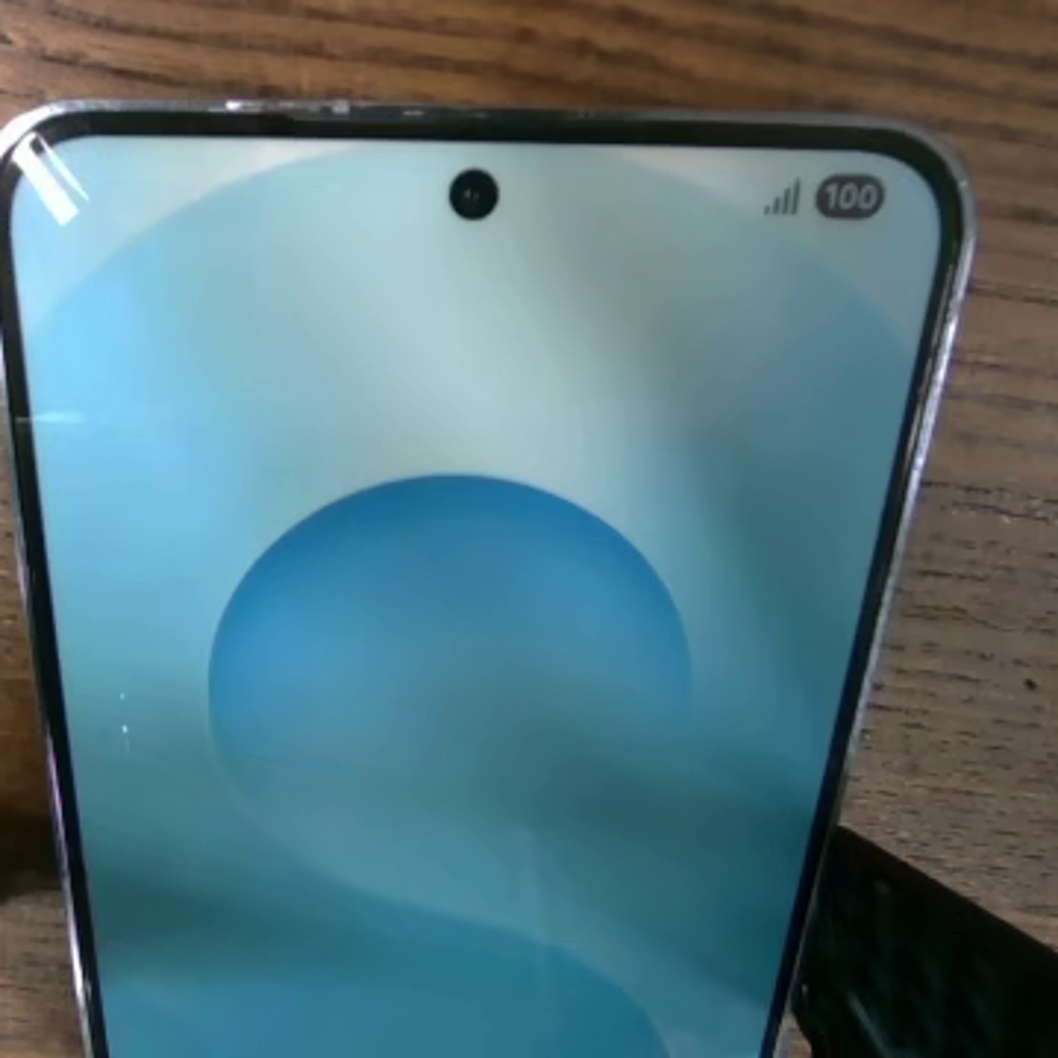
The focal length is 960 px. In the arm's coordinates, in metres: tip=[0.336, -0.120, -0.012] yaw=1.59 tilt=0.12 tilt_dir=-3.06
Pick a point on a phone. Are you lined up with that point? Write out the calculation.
Phone: at (468, 371)
Where the gripper would land: (379, 868)
Gap right in the picture ≈ 0.006 m
Gap up in the picture ≈ 0.051 m
Picture right, in the arm's axes = (cos(yaw), sin(yaw)) = (cos(1.59), sin(1.59)) = (-0.019, 1.000)
Picture up, in the arm's axes = (-sin(yaw), cos(yaw)) = (-1.000, -0.019)
Move = gap right × picture right + gap up × picture up = 0.006 × (-0.019, 1.000) + 0.051 × (-1.000, -0.019) = (-0.051, 0.005) m
New position = tip + move = (0.336, -0.120) + (-0.051, 0.005) = (0.285, -0.115) m
Distance to move = √((-0.051)² + 0.005²) = 0.051 m
Lined up (within 0.02 m)? 0.051 ≥ 0.02, so no
